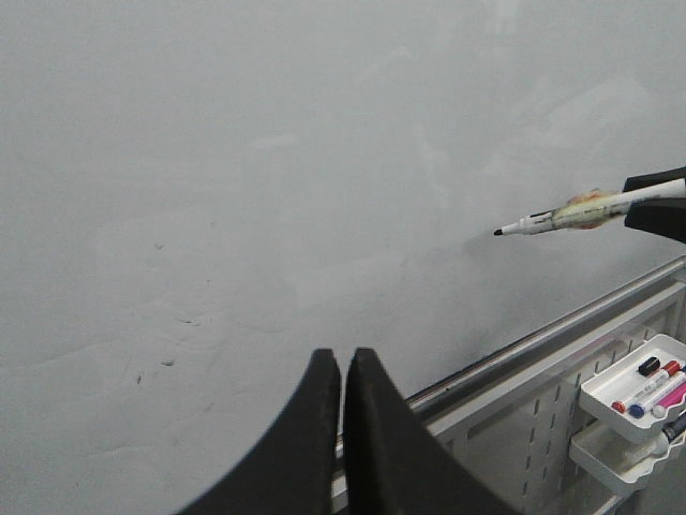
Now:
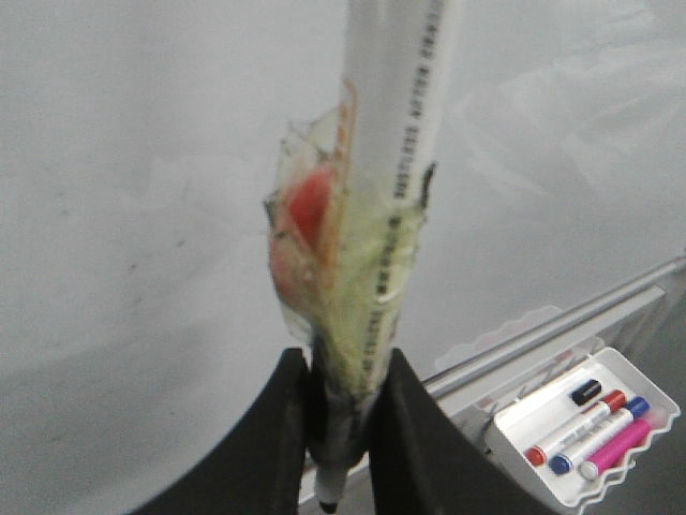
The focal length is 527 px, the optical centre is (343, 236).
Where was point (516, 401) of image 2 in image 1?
[594, 375]
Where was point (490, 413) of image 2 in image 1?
[577, 384]
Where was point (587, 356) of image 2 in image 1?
[644, 342]
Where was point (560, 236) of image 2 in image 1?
[576, 245]
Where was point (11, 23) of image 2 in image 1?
[381, 196]
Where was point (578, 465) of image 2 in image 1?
[650, 409]
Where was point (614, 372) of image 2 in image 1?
[668, 351]
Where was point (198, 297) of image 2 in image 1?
[420, 281]
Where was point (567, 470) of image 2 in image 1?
[643, 413]
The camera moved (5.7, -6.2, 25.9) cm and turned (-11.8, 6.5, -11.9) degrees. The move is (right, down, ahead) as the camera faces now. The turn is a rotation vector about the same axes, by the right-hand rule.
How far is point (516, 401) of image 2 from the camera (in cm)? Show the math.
Match in image 1: (594, 375)
Lens distortion: small
Without the rotation = (594, 375) rotated by (11.8, -6.5, 11.9) degrees = (496, 299)
Disparity in y = 299 - 401 = -102 px
Pixels from centre = 299 - 236 = 63 px
Depth = (focal length * move down - pixels from centre * move ahead) / disparity = (527 * (-6.2) - 63 * 25.9) / (-102) = (-3267.4 - 1631.7) / (-102) = -4899.1 / (-102) = 48.0 cm
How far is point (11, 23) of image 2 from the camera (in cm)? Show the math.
Match in image 1: (381, 196)
Lens distortion: small
Without the rotation = (381, 196) rotated by (11.8, -6.5, 11.9) degrees = (341, 87)
Disparity in x = 341 - 11 = 330 px
Pixels from centre = 341 - 343 = -2 px
Depth = (focal length * move right - pixels from centre * move ahead) / disparity = (527 * 5.7 - (-2) * 25.9) / 330 = (3003.9 - (-51.8)) / 330 = 3055.7 / 330 = 9.3 cm
